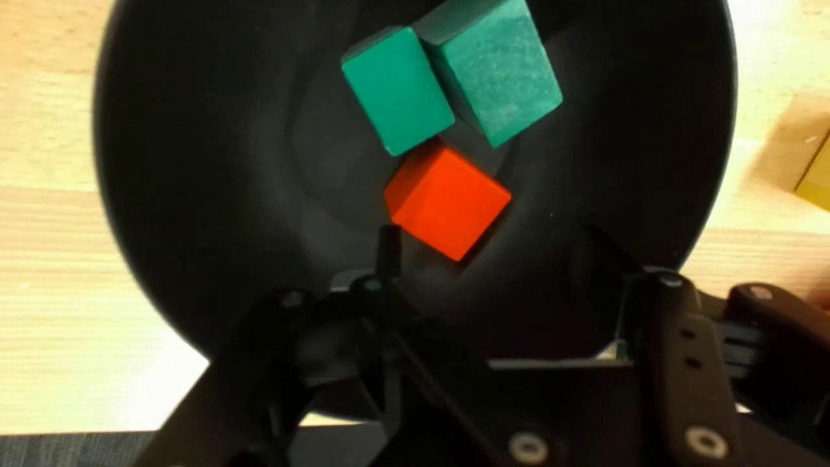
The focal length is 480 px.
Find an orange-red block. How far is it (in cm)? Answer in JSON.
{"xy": [448, 200], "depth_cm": 16.7}
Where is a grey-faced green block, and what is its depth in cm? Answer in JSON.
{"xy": [387, 70], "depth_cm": 14.1}
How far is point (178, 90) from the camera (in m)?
0.14
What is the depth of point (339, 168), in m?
0.19
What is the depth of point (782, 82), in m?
0.20
